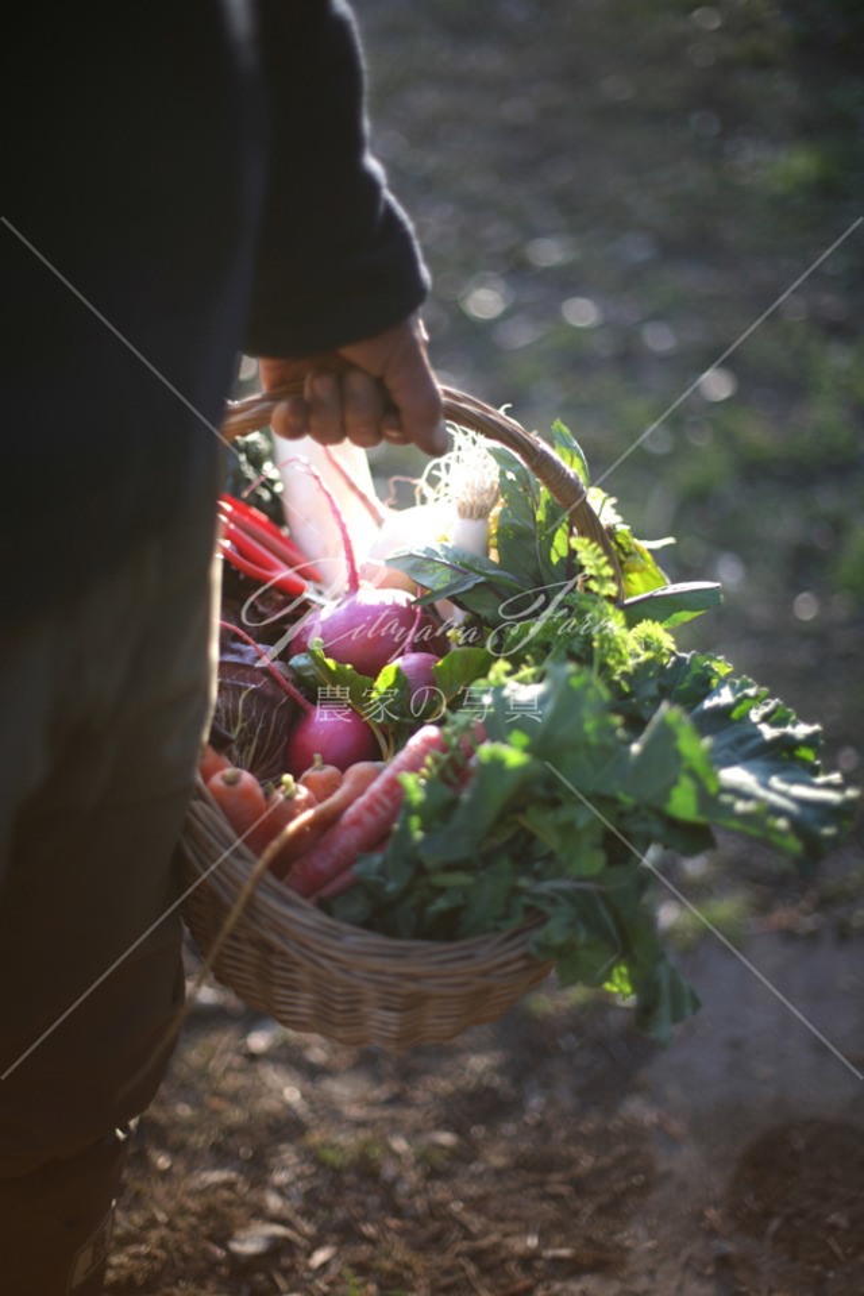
What distance is the orange carrot at (365, 817) from the camera at (inches)? Leave out the unit.
39.7
depth of the wicker basket
(in inches) Leave out the unit.
36.4
